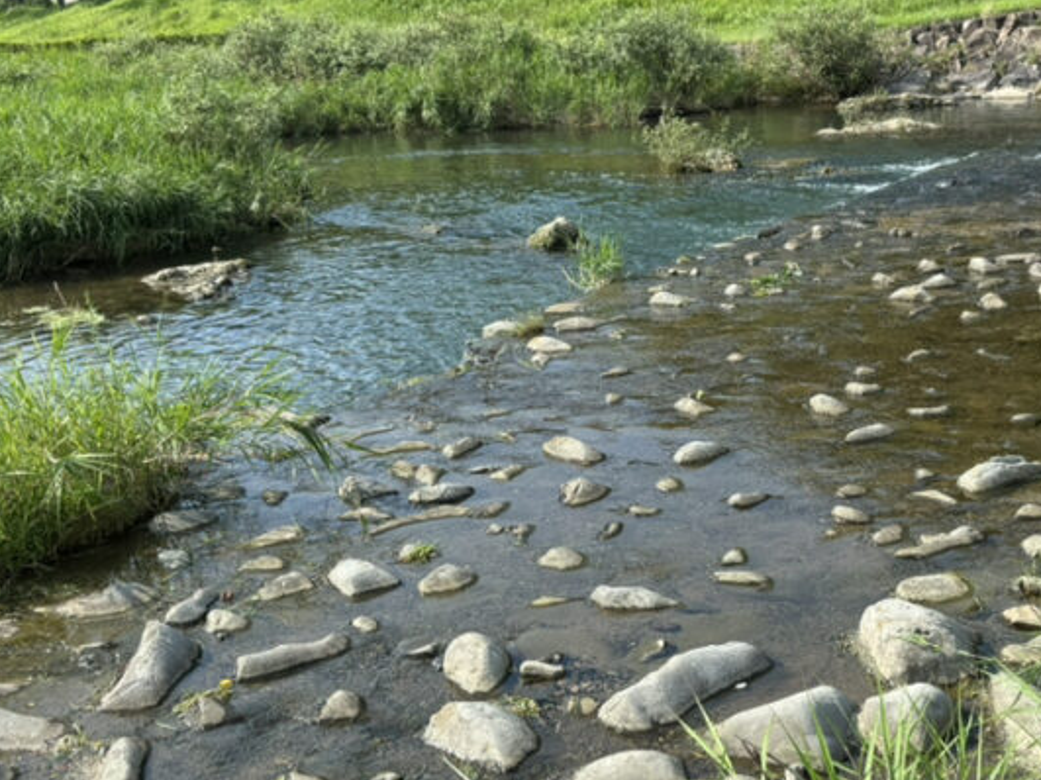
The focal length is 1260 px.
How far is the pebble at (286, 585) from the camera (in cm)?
482.4
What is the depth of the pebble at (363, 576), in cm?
480.5
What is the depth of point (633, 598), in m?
4.484
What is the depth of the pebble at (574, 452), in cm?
608.0
